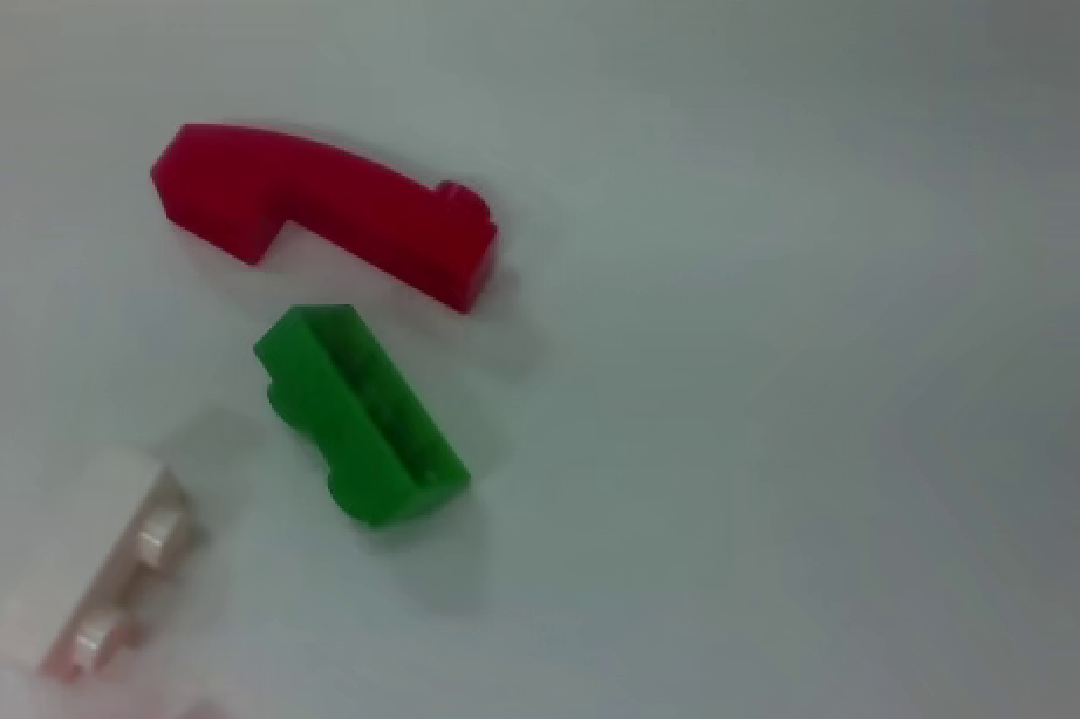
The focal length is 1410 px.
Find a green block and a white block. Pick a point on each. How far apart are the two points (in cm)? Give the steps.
Green block: at (364, 418), depth ≈ 19.2 cm
White block: at (99, 570), depth ≈ 18.6 cm
Offset across the image ≈ 4.0 cm
Depth offset = 19.2 - 18.6 = 0.6 cm
Total distance = √(offset across the image² + depth offset²) = √(4.0² + 0.6²) = 4.0 cm
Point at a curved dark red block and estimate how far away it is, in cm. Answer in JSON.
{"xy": [324, 216], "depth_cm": 20.7}
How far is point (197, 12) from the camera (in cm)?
22.7
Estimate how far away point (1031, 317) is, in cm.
21.4
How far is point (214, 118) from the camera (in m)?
0.221
